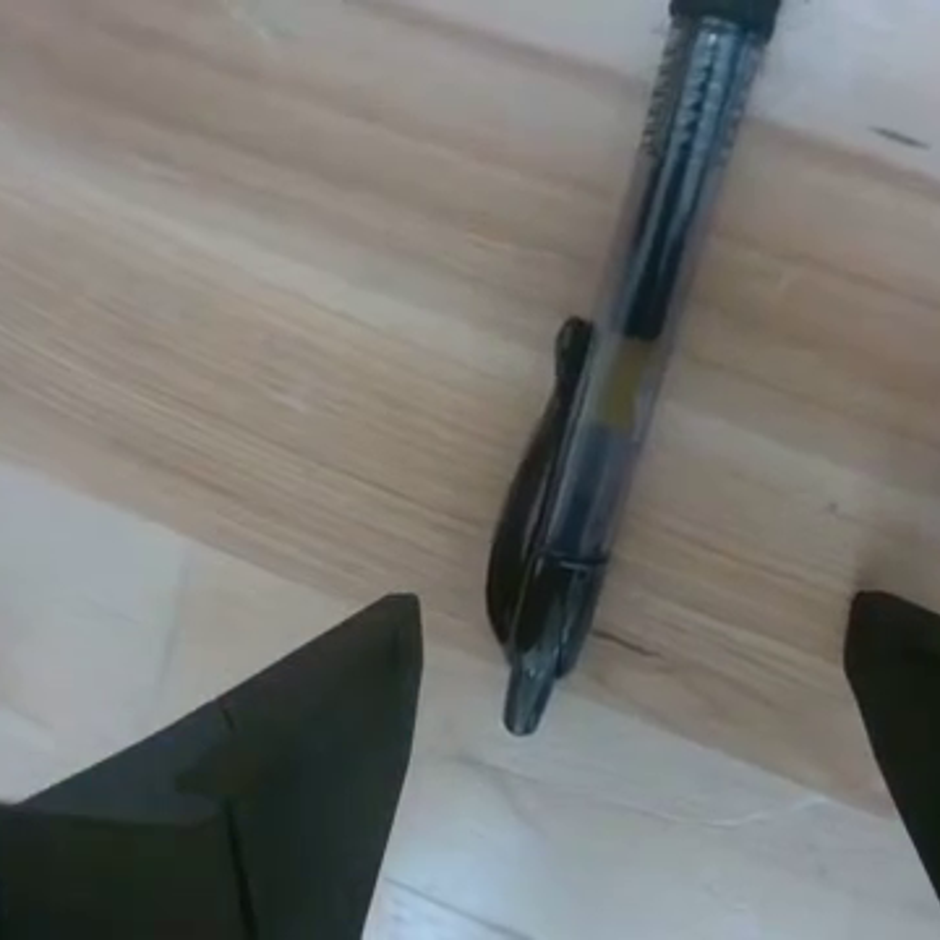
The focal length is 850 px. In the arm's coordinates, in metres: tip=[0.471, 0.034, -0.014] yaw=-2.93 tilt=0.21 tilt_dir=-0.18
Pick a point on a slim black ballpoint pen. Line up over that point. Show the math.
Slim black ballpoint pen: at (560, 523)
Going straight down, the gripper lands at: (635, 617)
Gap right in the picture ≈ -0.008 m
Gap up in the picture ≈ 0.016 m
Picture right, in the arm's axes = (cos(yaw), sin(yaw)) = (cos(-2.93), sin(-2.93)) = (-0.978, -0.210)
Picture up, in the arm's axes = (-sin(yaw), cos(yaw)) = (0.210, -0.978)
Move = gap right × picture right + gap up × picture up = -0.008 × (-0.978, -0.210) + 0.016 × (0.210, -0.978) = (0.011, -0.014) m
Goal = tip + move = (0.471, 0.034) + (0.011, -0.014) = (0.482, 0.020) m
Length of the move = √(0.011² + (-0.014)²) = 0.018 m
Already lined up (within 0.02 m)? 0.018 < 0.02, so yes
